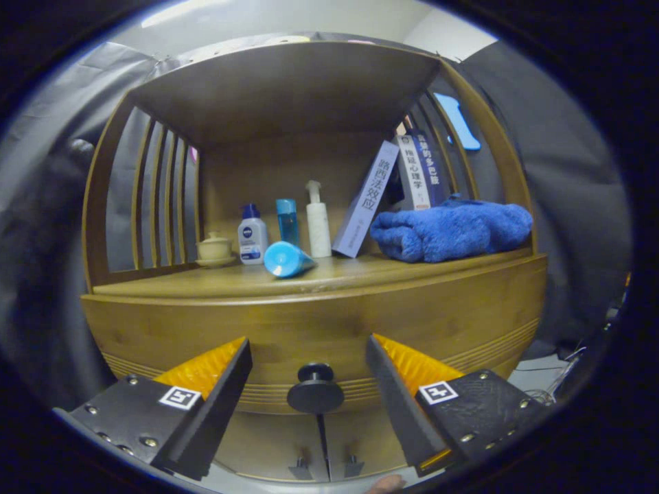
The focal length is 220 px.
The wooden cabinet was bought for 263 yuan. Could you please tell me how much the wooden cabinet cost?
The wooden cabinet cost 263 yuan.
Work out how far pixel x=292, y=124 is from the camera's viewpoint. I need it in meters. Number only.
0.478
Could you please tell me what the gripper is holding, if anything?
Nothing; it's empty.
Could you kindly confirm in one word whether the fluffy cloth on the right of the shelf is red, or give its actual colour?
Blue
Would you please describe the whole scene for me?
A wide-angle view shows a wooden cabinet with an open shelf and slatted sides, in front of dark draped sheeting. On the shelf are a small lidded cup, several bottles and a tube, some books and a fluffy towel. Two dark gripper jaws with orange inner parts reach in from the bottom, near a round drawer knob.
